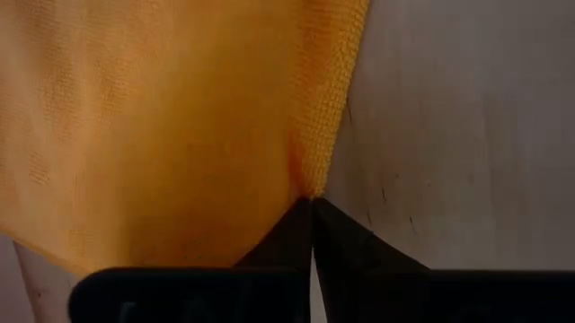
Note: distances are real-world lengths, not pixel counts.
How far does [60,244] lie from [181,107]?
0.099m

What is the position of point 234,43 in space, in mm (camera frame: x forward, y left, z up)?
(107, 20, 45)

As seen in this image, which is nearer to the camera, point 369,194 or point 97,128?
point 369,194

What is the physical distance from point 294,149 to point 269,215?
0.096 feet

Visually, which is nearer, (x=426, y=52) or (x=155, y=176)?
(x=426, y=52)

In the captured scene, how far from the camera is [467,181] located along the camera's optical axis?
0.100 meters

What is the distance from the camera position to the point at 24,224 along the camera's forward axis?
0.149m

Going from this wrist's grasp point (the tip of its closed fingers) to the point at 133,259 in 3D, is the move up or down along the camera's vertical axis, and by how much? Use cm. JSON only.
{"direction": "down", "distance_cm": 2.6}

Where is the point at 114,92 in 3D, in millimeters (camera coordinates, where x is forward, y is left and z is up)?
(124, 76, 31)

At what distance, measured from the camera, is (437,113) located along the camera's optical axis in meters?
0.099

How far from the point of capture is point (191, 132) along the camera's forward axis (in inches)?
4.69

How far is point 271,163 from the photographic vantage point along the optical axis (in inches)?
4.48

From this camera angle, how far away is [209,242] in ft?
0.415

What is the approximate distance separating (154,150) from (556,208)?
0.495 feet

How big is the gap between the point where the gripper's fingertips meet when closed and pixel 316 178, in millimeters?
14

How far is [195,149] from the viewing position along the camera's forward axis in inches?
4.73

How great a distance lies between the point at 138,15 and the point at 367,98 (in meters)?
0.095

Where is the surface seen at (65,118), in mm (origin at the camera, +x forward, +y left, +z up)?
(133, 104, 21)

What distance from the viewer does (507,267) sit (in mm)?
101

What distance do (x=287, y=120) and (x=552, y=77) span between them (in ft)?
0.281

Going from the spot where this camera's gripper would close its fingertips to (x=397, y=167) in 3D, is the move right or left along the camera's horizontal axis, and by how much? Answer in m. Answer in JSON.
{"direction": "right", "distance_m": 0.029}

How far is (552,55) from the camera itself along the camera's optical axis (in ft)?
0.290

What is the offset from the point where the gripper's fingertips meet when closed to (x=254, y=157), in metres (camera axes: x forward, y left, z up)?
(0.005, 0.024, 0.022)

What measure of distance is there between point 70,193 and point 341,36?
0.465ft

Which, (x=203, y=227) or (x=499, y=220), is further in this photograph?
(x=203, y=227)
